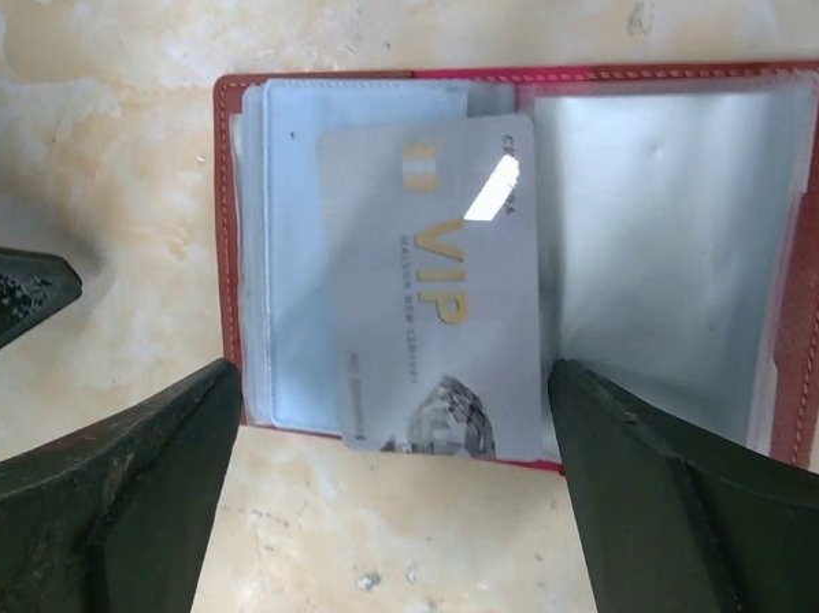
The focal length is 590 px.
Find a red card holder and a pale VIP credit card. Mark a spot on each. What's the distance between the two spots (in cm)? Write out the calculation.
Red card holder: at (814, 277), depth ≈ 13.6 cm
Pale VIP credit card: at (427, 185), depth ≈ 14.5 cm
Difference across the image ≈ 9.2 cm
Depth difference = 14.5 - 13.6 = 0.9 cm
Straight-line distance = sqrt(difference across the image^2 + depth difference^2) = sqrt(9.2^2 + 0.9^2) = 9.2 cm
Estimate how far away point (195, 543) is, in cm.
11.6
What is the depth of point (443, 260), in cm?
14.8
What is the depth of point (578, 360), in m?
0.146
